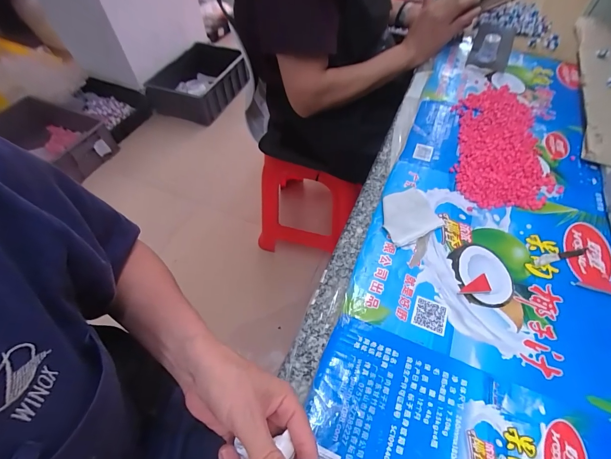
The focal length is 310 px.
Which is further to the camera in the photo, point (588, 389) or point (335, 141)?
point (335, 141)

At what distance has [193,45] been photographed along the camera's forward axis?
5.215 feet

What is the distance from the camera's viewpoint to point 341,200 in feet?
2.940

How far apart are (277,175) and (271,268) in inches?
16.73

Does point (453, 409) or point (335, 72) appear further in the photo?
point (335, 72)

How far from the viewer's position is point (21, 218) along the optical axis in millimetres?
187

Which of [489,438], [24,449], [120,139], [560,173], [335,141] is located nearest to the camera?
[24,449]

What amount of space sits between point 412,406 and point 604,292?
260 millimetres

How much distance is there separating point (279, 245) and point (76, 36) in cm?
135.1

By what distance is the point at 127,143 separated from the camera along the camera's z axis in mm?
1539

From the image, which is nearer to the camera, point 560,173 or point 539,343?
point 539,343

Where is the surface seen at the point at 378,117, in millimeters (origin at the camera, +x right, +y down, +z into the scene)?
(162, -248, 695)

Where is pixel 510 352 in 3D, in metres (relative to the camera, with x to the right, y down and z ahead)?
(0.210, 0.125, 0.321)

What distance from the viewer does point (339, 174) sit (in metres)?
0.814

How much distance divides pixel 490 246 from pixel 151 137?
1.628 m

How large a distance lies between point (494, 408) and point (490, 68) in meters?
0.602

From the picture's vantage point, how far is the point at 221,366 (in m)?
0.241

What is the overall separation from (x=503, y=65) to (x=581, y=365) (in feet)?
1.812

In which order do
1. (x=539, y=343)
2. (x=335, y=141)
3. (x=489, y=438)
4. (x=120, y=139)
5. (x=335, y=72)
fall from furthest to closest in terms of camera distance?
(x=120, y=139), (x=335, y=141), (x=335, y=72), (x=539, y=343), (x=489, y=438)

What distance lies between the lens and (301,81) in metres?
0.584

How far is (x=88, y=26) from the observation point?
1.356m

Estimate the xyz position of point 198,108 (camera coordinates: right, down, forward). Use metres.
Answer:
(-0.540, -0.611, 1.577)

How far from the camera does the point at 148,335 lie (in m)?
0.288
